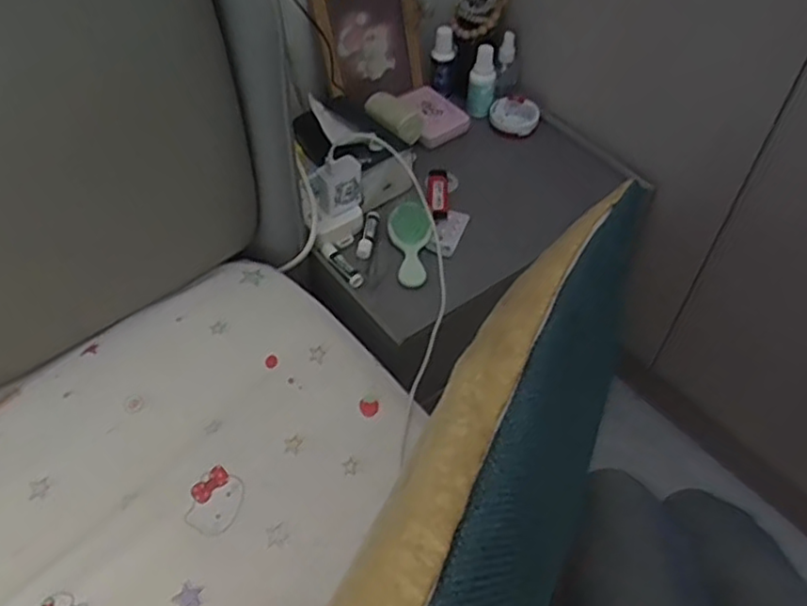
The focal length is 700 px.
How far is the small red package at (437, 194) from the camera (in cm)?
91.2
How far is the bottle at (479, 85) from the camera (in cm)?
101.2
